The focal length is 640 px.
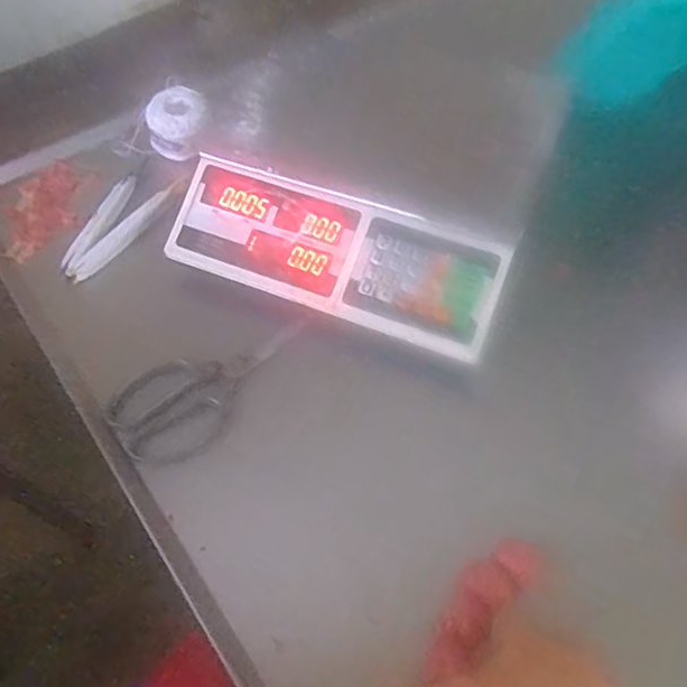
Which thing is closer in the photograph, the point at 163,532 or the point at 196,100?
the point at 163,532

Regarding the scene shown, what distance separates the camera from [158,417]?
1.860ft

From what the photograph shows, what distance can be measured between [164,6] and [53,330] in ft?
5.54

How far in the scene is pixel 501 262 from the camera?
58.0cm

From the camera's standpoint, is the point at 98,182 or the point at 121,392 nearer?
the point at 121,392

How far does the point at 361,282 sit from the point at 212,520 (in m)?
0.25

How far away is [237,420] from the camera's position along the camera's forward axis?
0.57 meters

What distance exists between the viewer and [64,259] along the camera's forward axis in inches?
25.60

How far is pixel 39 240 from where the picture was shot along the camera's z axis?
667mm

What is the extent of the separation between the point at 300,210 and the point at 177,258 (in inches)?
5.03

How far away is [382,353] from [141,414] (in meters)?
0.22

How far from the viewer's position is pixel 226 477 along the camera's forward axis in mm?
548

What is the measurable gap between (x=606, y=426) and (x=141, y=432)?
577mm

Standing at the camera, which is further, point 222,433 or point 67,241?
point 67,241

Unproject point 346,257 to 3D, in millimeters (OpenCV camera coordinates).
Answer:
(3, -81, 602)

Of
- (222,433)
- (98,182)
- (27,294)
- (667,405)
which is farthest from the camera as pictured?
(667,405)

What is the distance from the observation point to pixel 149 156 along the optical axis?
72.4cm

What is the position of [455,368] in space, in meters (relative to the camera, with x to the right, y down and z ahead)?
(0.099, 0.022, 0.574)

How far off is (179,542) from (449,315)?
0.981 feet

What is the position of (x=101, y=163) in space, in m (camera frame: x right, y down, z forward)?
(-0.275, -0.205, 0.725)

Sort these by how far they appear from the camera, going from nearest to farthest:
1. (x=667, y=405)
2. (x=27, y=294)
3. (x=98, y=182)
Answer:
(x=27, y=294) < (x=98, y=182) < (x=667, y=405)

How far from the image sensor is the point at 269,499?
0.54 meters

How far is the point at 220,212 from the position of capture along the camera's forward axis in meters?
0.62
